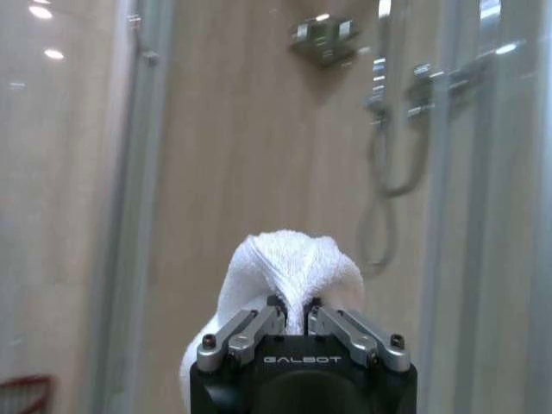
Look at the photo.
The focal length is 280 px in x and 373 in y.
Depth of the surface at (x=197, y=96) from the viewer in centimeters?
98.7 centimeters.
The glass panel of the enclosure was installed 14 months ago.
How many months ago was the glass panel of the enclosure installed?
The glass panel was installed 14 months ago.
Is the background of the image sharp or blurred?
Slightly blurred
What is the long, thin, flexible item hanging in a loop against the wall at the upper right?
A shower hose
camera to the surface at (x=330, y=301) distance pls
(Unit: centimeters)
20.7 centimeters.
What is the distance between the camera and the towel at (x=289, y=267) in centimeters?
22.2 centimeters.
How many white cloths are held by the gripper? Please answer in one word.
One
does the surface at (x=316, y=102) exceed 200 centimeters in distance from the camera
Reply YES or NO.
NO.
